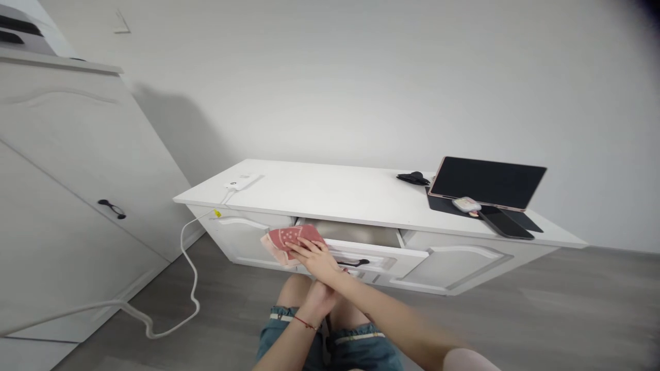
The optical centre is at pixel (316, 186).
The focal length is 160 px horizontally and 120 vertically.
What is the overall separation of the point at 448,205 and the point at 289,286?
0.622 m

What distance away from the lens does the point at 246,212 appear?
0.573 m

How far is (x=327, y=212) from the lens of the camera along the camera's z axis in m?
0.503

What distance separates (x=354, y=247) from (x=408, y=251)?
0.133m

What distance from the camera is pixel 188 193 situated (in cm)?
57.4

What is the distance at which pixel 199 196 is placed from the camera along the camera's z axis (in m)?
0.557

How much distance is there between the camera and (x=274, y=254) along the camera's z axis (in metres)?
0.449

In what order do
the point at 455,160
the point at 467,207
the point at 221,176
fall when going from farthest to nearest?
1. the point at 221,176
2. the point at 455,160
3. the point at 467,207

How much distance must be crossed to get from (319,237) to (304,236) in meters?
0.040

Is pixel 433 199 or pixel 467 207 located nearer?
pixel 467 207

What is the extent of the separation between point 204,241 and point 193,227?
0.508ft

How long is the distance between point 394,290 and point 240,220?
95.6 centimetres

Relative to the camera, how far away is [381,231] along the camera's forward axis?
23.01 inches

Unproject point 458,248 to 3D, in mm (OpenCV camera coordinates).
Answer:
(468, 271, 527)

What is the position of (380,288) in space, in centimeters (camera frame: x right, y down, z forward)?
(34.6, 73.3, 86.4)

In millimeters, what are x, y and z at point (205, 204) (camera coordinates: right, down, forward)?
(-379, 81, 543)

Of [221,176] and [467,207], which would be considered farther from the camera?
[221,176]

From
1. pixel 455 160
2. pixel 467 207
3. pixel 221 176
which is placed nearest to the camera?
pixel 467 207

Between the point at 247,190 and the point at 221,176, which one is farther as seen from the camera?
the point at 221,176

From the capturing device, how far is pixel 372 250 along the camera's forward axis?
42.3 cm

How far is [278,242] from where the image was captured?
0.426 meters

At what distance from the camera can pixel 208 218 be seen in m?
0.643

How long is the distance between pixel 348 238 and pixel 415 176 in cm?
43.8
